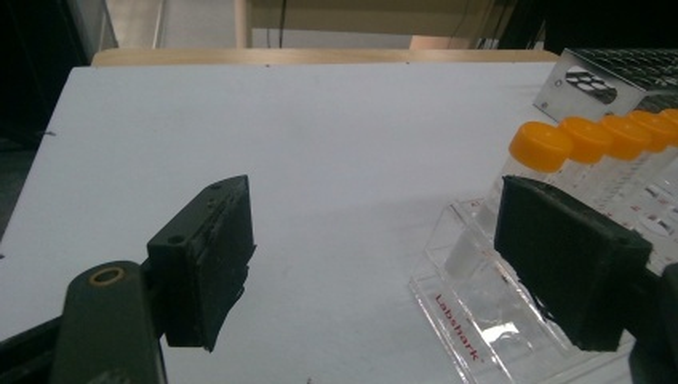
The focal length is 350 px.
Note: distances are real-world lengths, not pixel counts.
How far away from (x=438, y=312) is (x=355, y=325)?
0.05 meters

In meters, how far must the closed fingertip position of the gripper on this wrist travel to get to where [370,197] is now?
0.16

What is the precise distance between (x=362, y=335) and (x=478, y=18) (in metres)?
1.91

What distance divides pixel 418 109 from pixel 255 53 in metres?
0.25

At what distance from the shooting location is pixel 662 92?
350mm

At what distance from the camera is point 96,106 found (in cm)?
31.2

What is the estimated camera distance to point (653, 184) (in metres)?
0.21

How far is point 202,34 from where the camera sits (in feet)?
7.34

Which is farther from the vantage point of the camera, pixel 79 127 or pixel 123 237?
pixel 79 127

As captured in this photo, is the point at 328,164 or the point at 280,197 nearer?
the point at 280,197

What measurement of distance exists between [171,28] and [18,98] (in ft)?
4.58

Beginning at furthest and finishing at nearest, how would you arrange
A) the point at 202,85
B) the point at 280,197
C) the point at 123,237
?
the point at 202,85 > the point at 280,197 > the point at 123,237

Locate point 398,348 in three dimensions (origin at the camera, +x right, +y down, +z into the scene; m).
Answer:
(0.033, 0.085, 0.188)

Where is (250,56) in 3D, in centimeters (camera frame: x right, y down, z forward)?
(-12.2, -18.7, 47.9)

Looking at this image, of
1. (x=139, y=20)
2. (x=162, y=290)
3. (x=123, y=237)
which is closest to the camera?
(x=162, y=290)

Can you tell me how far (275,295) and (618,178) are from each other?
0.19 m

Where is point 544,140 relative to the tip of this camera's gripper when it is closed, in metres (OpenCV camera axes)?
(0.069, -0.022, 0.020)

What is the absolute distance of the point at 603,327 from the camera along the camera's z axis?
0.07 meters

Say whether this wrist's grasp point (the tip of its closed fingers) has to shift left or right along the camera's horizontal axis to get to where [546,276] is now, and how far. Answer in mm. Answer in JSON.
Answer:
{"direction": "right", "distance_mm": 42}

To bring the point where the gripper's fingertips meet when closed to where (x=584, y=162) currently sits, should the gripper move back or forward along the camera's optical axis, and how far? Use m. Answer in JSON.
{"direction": "forward", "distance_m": 0.030}

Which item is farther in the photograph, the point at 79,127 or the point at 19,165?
the point at 19,165

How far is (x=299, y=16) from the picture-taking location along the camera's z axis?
1.50 m

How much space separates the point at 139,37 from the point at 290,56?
204.3 cm

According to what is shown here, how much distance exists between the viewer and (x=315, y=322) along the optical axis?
0.19 meters

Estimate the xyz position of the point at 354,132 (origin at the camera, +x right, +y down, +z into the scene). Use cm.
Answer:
(1.5, -5.9, 34.2)

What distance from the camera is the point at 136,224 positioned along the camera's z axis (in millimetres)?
222

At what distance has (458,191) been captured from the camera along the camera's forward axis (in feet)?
0.97
